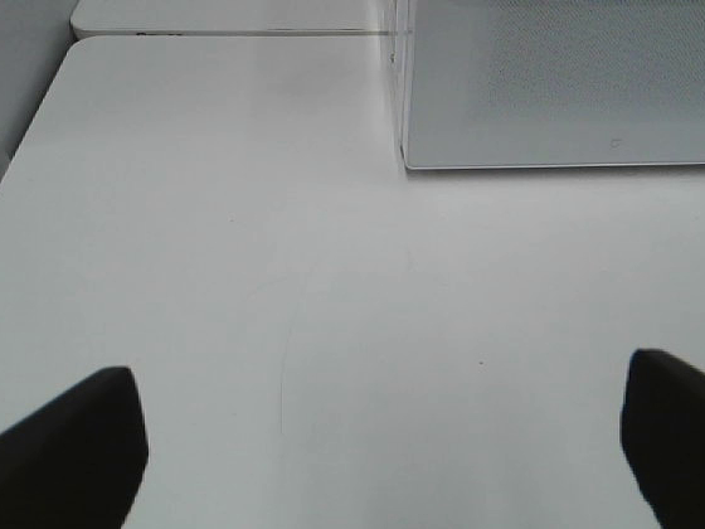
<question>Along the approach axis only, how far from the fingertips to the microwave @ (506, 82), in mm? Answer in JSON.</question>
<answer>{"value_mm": 388}</answer>
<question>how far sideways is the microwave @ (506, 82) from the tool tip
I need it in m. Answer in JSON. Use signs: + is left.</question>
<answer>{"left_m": -0.097}</answer>
